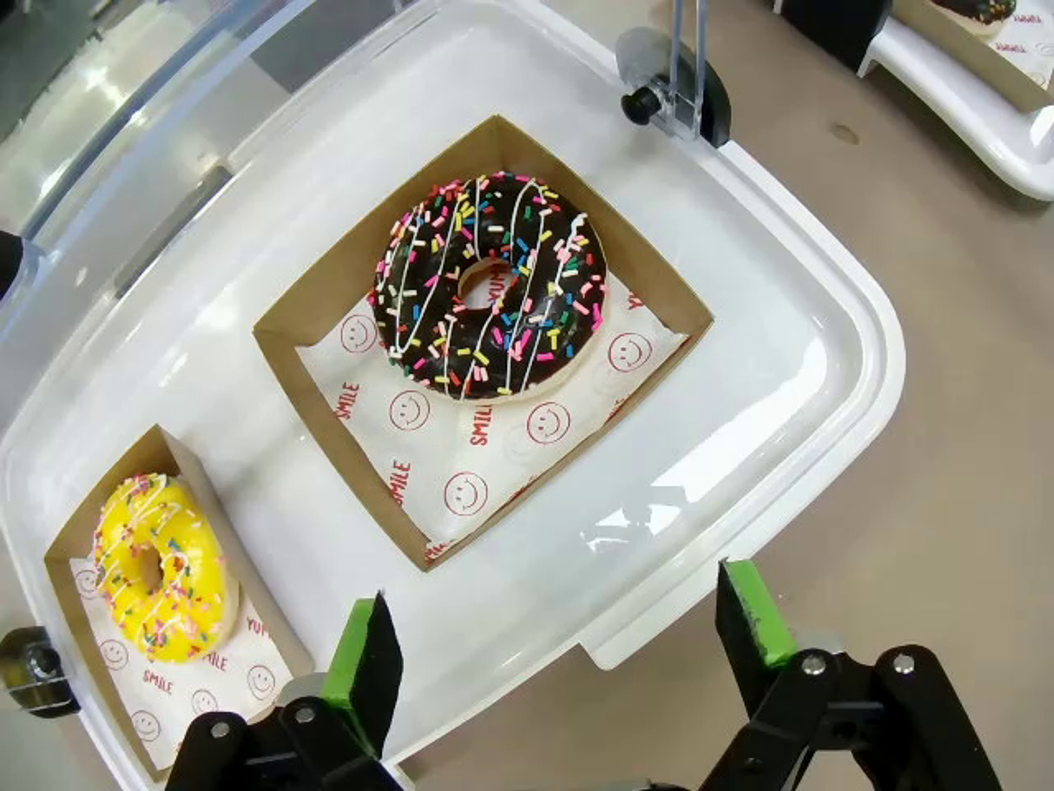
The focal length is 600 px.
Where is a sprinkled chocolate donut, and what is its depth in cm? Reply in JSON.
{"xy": [458, 350], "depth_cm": 21.2}
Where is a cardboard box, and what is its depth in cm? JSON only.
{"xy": [338, 280], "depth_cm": 24.8}
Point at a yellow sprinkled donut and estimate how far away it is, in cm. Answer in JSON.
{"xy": [170, 592], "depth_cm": 22.6}
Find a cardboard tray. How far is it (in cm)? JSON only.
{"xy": [949, 32], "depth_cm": 21.2}
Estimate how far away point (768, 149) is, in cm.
24.9
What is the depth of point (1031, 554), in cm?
20.0
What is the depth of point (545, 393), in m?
0.244
